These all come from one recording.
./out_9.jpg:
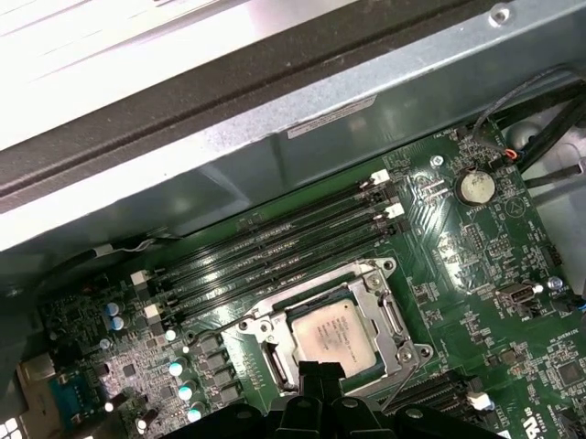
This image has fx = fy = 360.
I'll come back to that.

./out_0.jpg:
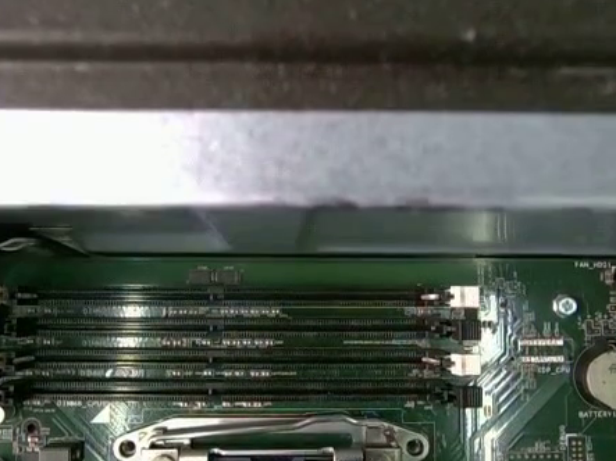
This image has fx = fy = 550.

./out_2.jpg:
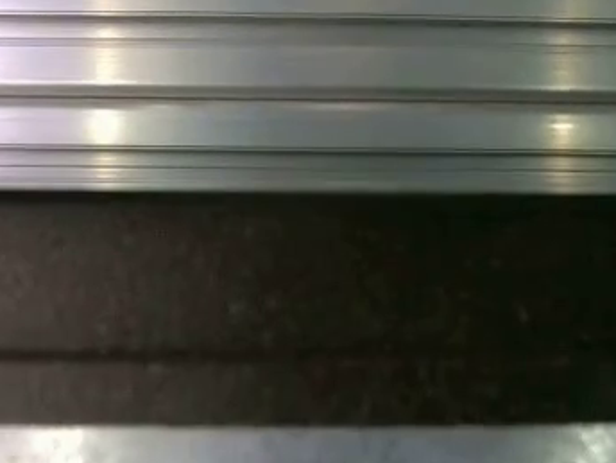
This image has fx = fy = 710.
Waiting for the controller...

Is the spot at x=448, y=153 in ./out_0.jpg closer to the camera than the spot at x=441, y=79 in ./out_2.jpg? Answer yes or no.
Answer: Yes
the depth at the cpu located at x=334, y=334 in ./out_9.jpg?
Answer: Roughly 20.8 cm
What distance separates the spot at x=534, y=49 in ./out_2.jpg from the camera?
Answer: Roughly 22.3 cm
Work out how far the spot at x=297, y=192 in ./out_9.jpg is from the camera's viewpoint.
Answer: Roughly 21.2 cm
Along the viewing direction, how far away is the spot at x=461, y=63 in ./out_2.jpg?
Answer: Roughly 22.4 cm
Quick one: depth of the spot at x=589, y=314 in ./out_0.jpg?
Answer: Roughly 18.8 cm
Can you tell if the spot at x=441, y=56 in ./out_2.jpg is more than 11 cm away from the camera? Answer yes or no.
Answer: Yes
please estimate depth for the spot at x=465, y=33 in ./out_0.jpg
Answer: Roughly 3.8 cm
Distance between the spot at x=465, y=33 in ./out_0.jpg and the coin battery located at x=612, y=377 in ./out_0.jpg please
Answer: Roughly 17.8 cm
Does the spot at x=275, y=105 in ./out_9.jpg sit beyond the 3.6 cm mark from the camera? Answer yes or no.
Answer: Yes
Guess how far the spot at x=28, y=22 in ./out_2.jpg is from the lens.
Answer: Roughly 21.9 cm
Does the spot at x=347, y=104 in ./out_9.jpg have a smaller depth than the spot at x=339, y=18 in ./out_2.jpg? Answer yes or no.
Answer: Yes
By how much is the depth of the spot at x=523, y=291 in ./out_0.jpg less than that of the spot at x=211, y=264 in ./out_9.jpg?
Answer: 3.0 cm
